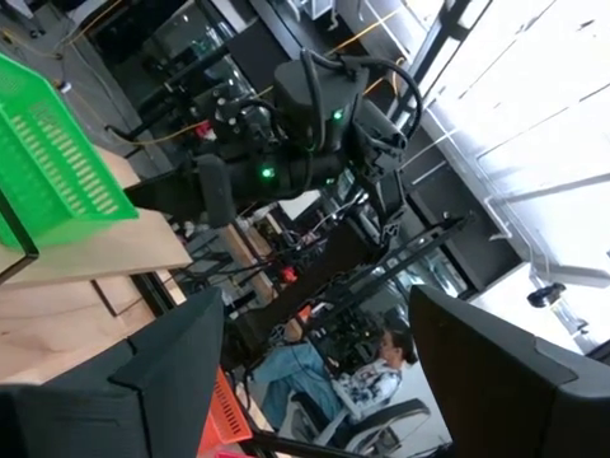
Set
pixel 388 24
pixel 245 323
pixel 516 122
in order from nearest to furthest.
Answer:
pixel 245 323, pixel 516 122, pixel 388 24

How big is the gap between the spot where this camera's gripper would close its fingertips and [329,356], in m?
2.844

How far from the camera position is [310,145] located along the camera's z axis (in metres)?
0.361

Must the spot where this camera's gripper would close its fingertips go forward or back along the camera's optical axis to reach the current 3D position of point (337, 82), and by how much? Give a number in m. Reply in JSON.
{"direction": "forward", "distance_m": 0.236}

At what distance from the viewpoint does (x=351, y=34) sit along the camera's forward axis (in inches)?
170.18

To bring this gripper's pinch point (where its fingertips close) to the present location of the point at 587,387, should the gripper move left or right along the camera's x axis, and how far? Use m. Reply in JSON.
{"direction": "right", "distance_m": 0.036}

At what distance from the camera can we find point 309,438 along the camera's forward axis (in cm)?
285.6

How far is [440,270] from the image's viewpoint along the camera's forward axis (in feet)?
15.083

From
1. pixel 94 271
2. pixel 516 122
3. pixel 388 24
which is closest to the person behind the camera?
pixel 94 271

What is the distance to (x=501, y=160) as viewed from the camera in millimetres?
4133

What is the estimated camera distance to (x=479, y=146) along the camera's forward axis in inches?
168.59

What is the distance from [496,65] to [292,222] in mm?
2313

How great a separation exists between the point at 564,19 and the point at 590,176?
48.97 inches

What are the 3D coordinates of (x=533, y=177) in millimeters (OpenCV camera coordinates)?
(2092, -473, 3914)

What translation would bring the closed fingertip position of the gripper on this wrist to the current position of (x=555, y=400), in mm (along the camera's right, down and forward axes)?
(32, 4, -51)

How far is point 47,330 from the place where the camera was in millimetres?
477

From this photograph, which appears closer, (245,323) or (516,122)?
(245,323)

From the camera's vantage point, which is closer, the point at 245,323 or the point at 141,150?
the point at 245,323

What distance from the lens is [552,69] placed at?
121.25 inches

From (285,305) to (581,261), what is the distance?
162.63 inches

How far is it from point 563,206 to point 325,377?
8.602 ft

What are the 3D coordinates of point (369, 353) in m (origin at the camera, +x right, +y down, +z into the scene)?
(0.439, 0.858, 2.870)

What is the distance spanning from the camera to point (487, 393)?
0.074m

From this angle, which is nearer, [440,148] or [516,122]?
[516,122]

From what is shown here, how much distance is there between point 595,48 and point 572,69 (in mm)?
224

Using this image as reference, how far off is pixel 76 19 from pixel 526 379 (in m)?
5.601

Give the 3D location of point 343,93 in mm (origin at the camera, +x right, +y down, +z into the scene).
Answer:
(31, -112, 344)
